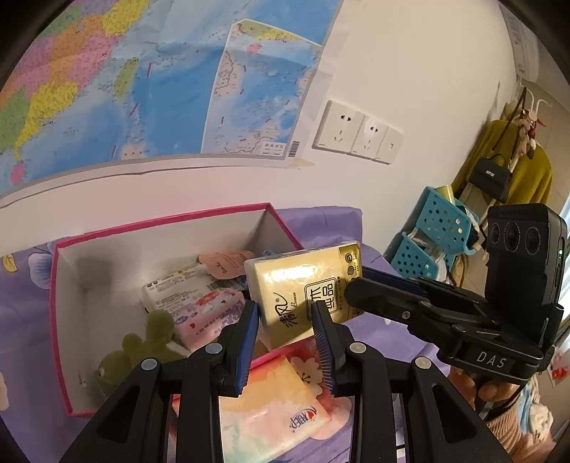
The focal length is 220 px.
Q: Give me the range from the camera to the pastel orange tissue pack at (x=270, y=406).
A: ~15.9cm
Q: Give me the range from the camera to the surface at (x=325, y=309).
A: ~10.8cm
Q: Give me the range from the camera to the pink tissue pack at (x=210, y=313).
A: ~18.6cm
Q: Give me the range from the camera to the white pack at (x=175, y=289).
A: ~24.4cm
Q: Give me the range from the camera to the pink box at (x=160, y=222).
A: ~21.4cm
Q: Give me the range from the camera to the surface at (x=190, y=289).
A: ~24.8cm
